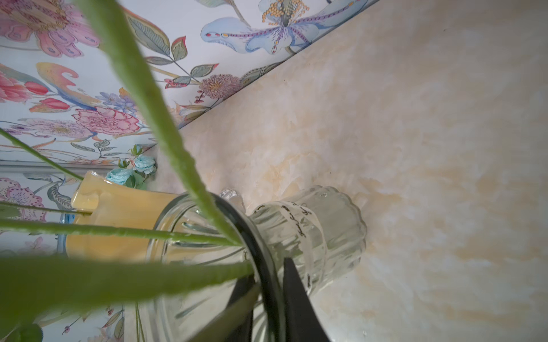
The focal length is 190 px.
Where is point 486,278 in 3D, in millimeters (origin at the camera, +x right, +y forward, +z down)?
(200, 175, 98)

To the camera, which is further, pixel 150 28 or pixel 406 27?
pixel 150 28

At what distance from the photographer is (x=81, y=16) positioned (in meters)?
0.23

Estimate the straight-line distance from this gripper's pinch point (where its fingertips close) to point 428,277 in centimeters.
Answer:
20.7

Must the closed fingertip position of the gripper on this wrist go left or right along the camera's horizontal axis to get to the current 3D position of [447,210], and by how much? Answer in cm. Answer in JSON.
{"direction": "right", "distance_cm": 18.2}

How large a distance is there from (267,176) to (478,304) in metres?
0.27

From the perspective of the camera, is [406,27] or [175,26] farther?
[175,26]

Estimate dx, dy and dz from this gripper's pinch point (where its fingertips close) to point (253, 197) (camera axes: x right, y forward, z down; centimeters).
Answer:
(-2.6, 26.1, 0.7)

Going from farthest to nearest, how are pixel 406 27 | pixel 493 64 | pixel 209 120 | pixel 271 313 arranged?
1. pixel 209 120
2. pixel 406 27
3. pixel 493 64
4. pixel 271 313

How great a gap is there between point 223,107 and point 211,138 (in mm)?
74

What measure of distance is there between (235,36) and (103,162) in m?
0.75

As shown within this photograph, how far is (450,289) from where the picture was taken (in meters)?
0.19

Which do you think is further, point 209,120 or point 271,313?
point 209,120

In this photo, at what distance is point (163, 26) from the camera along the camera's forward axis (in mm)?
253

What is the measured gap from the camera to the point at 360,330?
0.773 feet

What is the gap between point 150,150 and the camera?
2.171ft

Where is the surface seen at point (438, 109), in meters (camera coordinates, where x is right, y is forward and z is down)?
(0.181, 0.202, -0.054)

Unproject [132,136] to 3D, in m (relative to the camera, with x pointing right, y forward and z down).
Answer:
(-0.389, 0.550, -0.074)

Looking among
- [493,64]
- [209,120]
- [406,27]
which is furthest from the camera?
[209,120]

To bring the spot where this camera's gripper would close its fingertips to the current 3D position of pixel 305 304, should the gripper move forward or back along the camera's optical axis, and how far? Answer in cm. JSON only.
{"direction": "back", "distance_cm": 3.4}

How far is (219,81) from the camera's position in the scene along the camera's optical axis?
0.37m

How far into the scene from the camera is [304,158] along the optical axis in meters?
0.30

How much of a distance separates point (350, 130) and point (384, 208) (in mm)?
100

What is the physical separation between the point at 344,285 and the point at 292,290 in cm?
23.0

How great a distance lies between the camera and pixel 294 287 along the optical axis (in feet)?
0.23

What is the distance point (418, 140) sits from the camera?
0.692 ft

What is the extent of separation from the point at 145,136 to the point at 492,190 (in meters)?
0.69
